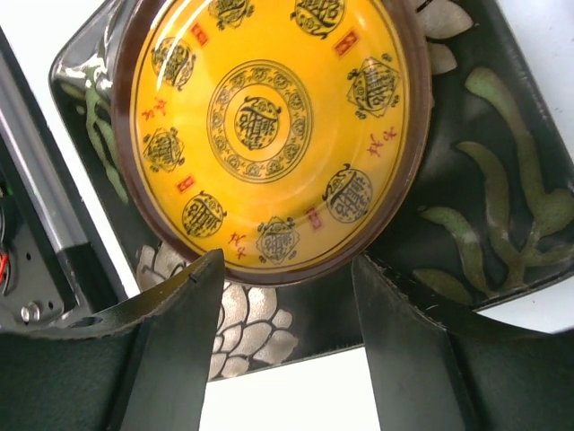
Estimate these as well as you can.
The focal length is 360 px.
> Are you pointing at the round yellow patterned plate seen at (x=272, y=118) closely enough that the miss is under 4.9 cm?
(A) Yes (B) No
A
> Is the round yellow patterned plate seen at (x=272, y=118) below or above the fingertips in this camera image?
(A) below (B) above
B
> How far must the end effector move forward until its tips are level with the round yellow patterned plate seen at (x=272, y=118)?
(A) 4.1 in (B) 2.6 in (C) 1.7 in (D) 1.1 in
C
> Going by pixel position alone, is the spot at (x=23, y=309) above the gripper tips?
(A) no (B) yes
A
